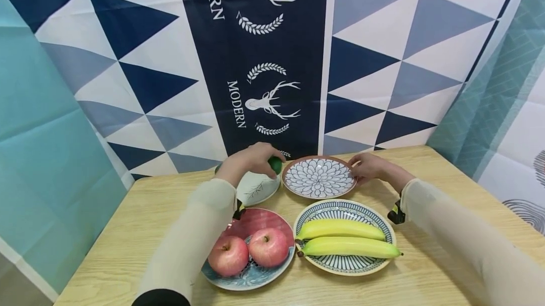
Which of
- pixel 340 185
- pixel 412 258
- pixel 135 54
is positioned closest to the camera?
pixel 412 258

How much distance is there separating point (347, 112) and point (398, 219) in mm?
352

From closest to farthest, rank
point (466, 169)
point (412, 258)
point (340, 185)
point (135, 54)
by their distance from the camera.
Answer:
point (412, 258) → point (135, 54) → point (340, 185) → point (466, 169)

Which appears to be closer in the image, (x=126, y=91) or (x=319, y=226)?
(x=319, y=226)

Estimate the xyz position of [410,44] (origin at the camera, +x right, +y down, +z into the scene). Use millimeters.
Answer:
(316, -276, 567)

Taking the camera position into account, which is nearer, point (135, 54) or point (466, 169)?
point (135, 54)

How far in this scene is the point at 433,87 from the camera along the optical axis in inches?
24.98

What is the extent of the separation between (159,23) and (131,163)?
48.7 cm

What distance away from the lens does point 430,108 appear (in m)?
0.680

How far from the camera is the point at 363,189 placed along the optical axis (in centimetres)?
63.9

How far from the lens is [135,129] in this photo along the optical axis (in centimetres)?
68.3

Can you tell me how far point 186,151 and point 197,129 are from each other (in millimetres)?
103

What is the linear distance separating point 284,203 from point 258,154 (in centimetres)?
20.4

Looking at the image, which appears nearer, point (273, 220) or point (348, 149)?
point (273, 220)

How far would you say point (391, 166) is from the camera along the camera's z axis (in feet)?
1.720

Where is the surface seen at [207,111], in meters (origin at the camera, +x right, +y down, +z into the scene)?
(-0.184, -0.130, 0.678)

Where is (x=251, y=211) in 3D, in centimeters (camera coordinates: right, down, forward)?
(-5.4, 16.5, 59.5)

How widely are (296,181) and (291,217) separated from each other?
0.447 feet

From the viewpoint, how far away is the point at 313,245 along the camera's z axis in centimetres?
45.9

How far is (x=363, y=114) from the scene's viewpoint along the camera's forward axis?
2.342 feet

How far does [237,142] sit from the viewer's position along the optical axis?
0.765m

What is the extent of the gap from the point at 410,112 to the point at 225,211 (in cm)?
59.4

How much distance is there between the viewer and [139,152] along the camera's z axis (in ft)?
2.432
